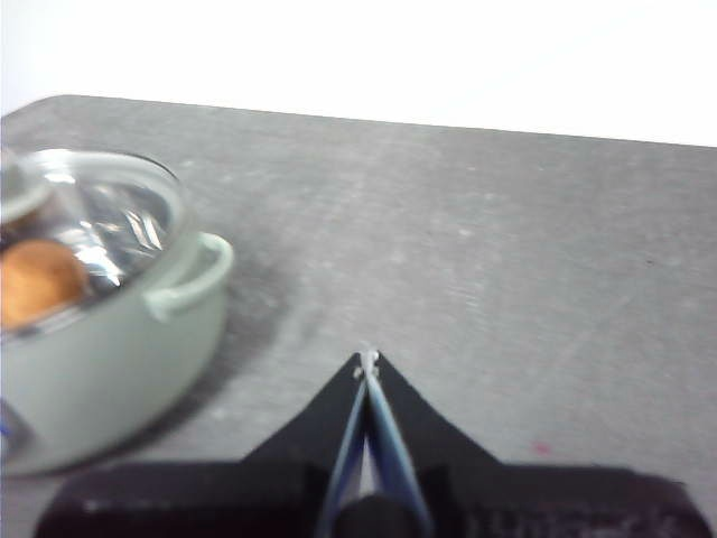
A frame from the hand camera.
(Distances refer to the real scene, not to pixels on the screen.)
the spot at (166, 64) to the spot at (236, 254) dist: 51 centimeters
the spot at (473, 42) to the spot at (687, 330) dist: 47 centimeters
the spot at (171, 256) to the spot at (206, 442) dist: 14 centimeters
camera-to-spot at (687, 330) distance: 44 centimeters
